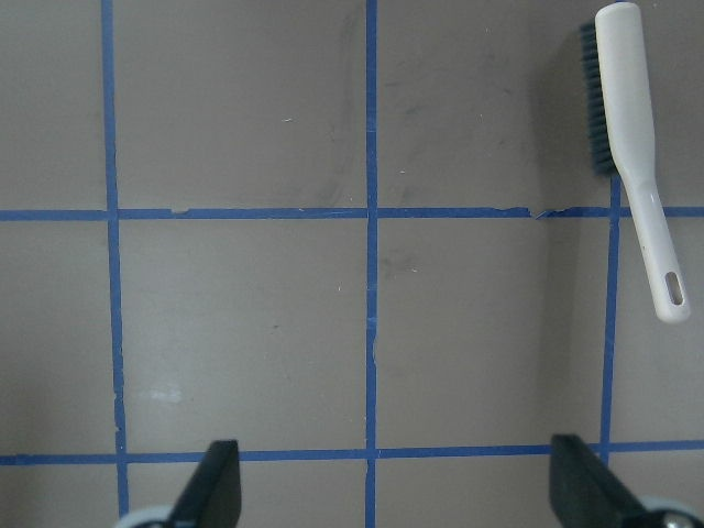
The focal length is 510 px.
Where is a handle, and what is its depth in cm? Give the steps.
Position in the image: (671, 297)
Edge pixels: (642, 182), (676, 323)
Size in the image = √((676 - 642)² + (323 - 182)²) = 145 px
Physical size ≈ 12.2 cm
Distance = focal length × physical size / size in the image = 510 × 12.2 / 145 = 42.9 cm
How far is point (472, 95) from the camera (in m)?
0.48
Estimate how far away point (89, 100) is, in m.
0.47
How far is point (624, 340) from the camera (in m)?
0.51
